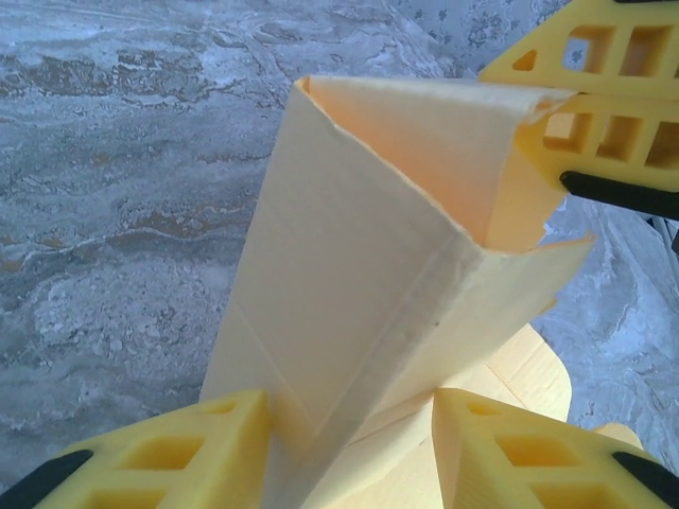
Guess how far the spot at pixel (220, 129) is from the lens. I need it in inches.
9.2 in
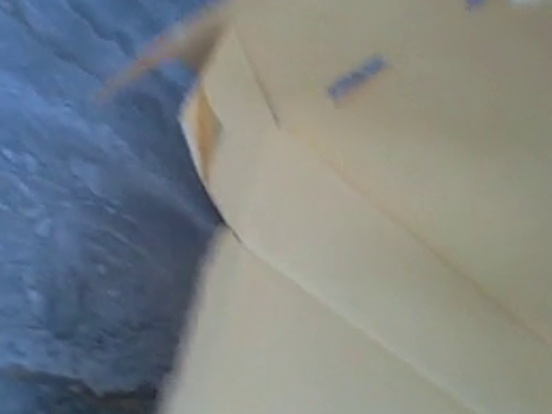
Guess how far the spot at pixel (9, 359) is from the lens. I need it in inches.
7.2 in
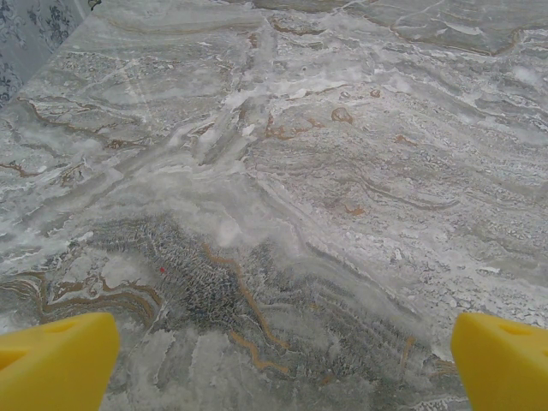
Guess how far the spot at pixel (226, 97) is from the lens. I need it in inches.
9.2 in
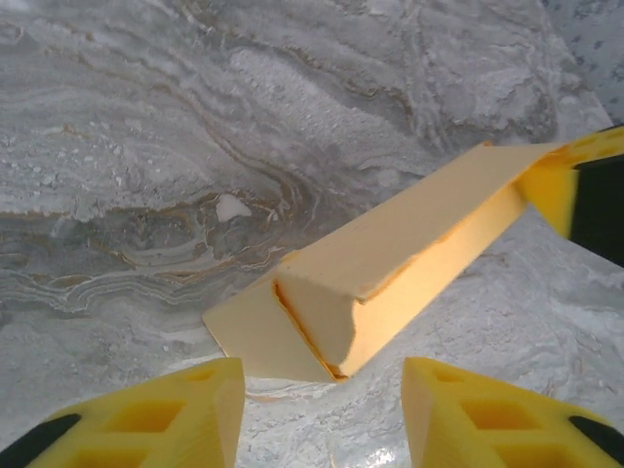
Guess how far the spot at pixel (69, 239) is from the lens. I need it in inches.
7.6 in
